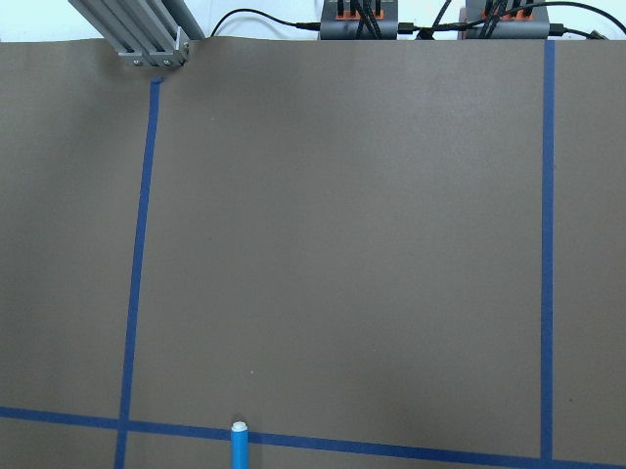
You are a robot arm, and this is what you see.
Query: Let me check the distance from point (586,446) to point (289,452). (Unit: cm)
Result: Around 26.4 cm.
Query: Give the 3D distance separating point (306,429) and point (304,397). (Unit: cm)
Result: Around 2.9 cm.
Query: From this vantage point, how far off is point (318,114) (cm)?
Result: Around 46.2 cm.
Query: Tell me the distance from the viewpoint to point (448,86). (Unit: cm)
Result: Around 45.1 cm.
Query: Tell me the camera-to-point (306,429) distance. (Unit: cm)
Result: Around 42.2 cm.
